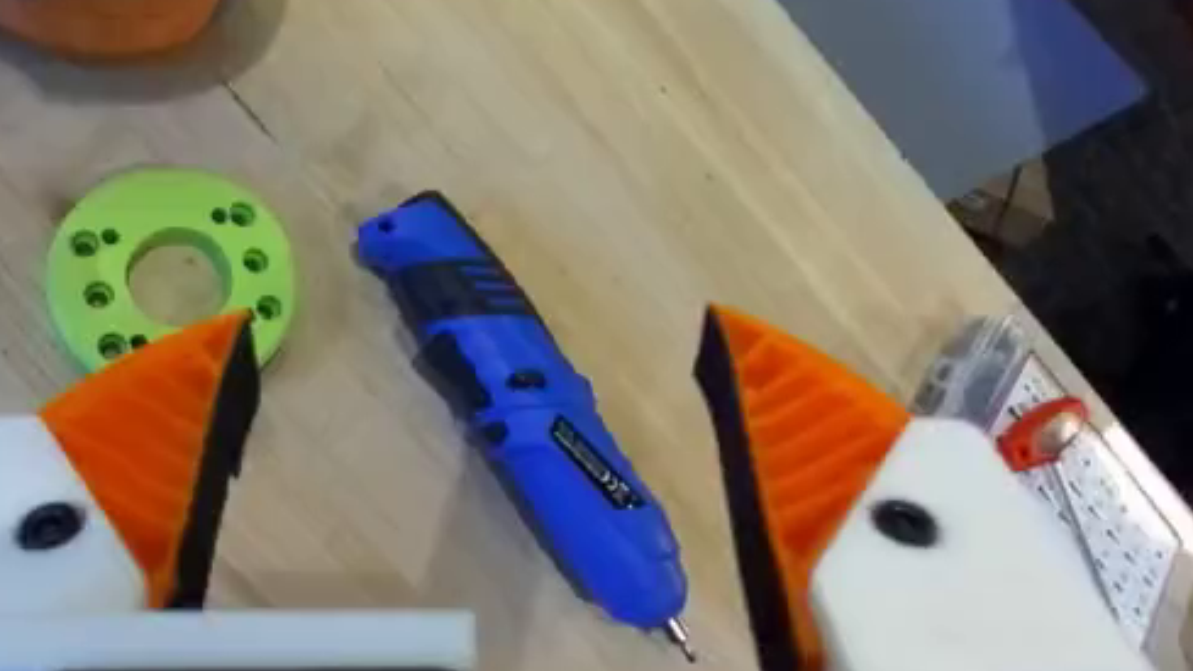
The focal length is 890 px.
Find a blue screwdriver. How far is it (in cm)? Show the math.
Position in the image: (518, 420)
Endpoints: (389, 210), (674, 621)
Apparent size = sqrt((674 - 389)^2 + (621 - 210)^2) = 500 px
Physical size: about 20.3 cm
Distance = focal length * physical size / apparent size = 890 * 20.3 / 500 = 36.1 cm
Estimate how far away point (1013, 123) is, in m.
1.40
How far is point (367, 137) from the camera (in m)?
0.40
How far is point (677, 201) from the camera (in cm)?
47.0
